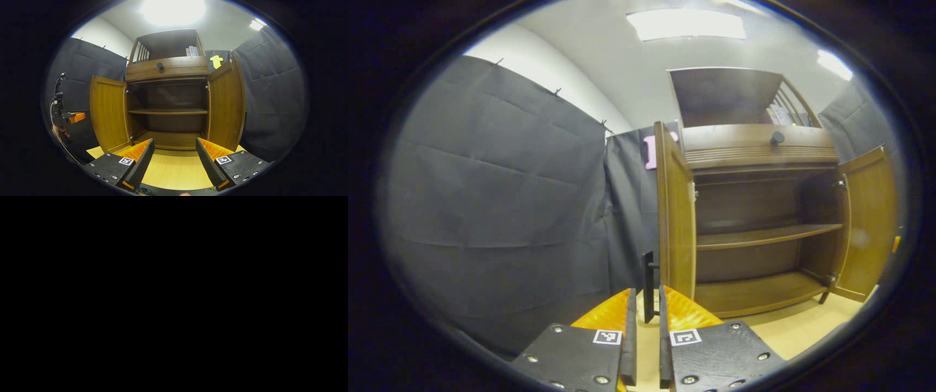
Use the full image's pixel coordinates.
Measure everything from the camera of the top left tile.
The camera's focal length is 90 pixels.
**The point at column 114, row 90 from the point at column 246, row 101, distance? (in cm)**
122.0 cm

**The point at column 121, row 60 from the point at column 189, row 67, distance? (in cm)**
144.1 cm

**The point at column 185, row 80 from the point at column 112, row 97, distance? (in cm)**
47.5 cm

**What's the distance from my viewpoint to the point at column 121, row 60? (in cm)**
123.7 cm

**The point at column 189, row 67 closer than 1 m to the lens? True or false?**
true

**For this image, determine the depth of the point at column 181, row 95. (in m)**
0.841 m

